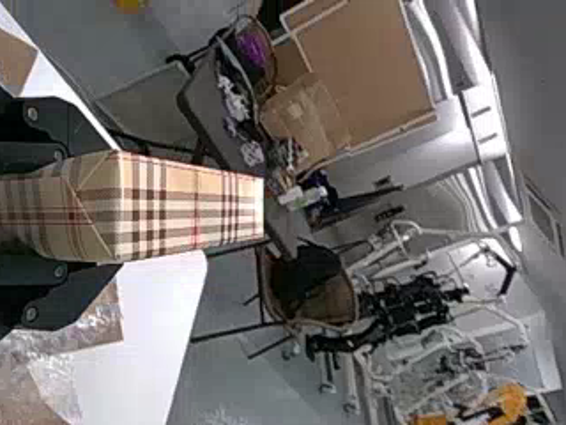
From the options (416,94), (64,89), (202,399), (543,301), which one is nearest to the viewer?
(64,89)

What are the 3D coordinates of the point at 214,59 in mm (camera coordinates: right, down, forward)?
(-279, -626, 1559)

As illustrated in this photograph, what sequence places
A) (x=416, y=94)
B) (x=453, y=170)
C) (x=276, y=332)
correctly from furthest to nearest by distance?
(x=453, y=170) > (x=416, y=94) > (x=276, y=332)

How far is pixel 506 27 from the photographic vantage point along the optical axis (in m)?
3.53

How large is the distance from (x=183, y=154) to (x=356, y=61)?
6.147 ft

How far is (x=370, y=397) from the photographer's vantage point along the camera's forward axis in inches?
161.16

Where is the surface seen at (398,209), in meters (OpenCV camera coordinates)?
(1.405, -0.033, 4.685)

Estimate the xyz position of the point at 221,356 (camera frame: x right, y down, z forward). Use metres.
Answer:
(-0.352, 0.830, 2.204)

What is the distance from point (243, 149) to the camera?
4.698 feet

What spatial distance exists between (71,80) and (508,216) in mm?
5510

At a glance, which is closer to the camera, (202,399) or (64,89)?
(64,89)

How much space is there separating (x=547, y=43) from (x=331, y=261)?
2.64m

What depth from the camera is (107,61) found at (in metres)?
2.29

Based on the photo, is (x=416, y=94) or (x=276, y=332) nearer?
(x=276, y=332)

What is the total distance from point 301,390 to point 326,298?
1.11 metres

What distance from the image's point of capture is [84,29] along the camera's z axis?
87.72 inches

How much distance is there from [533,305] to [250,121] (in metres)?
6.62

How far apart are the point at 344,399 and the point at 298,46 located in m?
3.17

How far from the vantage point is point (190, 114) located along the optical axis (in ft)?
3.91

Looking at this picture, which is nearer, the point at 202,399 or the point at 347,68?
the point at 202,399

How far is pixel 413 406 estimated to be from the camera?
4844 millimetres

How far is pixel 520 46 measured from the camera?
3436 millimetres

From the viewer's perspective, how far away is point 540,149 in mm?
3980
